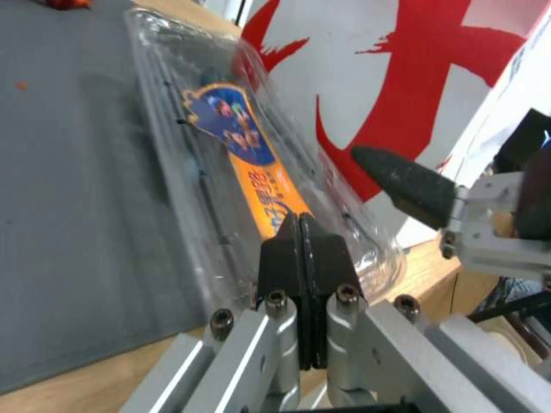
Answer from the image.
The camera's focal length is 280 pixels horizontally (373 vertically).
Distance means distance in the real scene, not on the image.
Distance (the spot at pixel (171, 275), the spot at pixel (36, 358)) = 0.058 metres
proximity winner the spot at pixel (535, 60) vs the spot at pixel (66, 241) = The spot at pixel (66, 241)
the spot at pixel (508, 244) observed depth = 0.125 metres
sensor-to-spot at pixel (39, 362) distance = 0.082 metres
